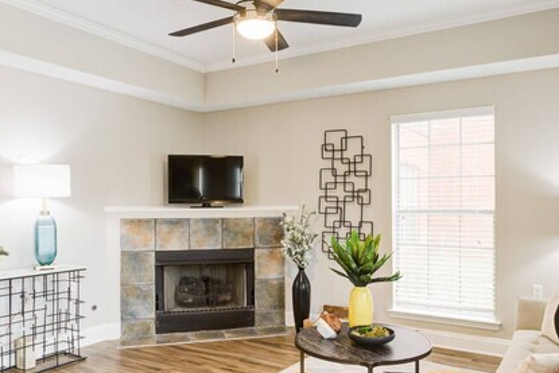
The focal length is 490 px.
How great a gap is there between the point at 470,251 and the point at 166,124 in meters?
3.55

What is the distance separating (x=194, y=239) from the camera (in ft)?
17.2

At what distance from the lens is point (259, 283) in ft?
17.4

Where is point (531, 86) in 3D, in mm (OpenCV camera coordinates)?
(2162, -853, 4144)

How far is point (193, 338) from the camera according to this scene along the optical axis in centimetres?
492

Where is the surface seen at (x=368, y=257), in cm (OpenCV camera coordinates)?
(58, 47, 318)

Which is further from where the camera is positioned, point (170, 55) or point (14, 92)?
point (170, 55)

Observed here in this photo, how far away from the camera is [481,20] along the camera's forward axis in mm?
4016

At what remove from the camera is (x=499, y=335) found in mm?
4206

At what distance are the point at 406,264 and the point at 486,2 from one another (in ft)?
8.02

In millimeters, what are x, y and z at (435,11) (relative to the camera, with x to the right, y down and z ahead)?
(1265, -1411, 3965)

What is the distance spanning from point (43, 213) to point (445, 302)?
3678 millimetres

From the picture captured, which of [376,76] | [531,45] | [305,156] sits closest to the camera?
[531,45]

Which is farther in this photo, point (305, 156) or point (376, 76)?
point (305, 156)

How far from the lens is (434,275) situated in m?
4.62

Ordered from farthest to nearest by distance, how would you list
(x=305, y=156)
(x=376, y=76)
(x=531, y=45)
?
(x=305, y=156), (x=376, y=76), (x=531, y=45)

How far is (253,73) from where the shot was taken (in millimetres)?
5355

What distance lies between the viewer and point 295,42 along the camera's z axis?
4.83 metres

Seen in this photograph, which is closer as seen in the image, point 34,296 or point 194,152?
point 34,296

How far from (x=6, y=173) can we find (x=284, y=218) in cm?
257

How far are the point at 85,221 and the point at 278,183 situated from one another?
6.68ft

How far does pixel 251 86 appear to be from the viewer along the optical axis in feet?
17.6

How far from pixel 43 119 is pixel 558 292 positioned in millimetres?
4675
